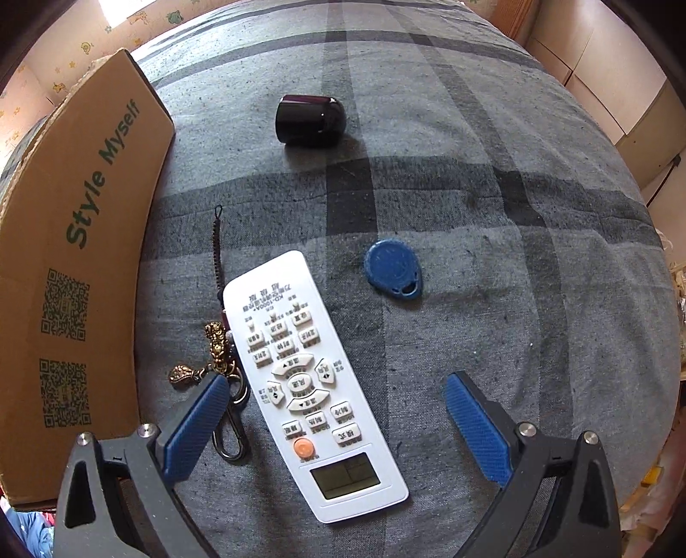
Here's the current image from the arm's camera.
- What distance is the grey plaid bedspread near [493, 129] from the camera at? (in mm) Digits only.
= 155
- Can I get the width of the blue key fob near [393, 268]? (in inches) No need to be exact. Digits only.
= 1
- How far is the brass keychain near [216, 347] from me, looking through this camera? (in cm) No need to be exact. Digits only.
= 13
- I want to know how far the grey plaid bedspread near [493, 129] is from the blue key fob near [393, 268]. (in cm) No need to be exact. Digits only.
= 16
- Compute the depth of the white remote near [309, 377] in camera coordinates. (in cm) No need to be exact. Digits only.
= 11
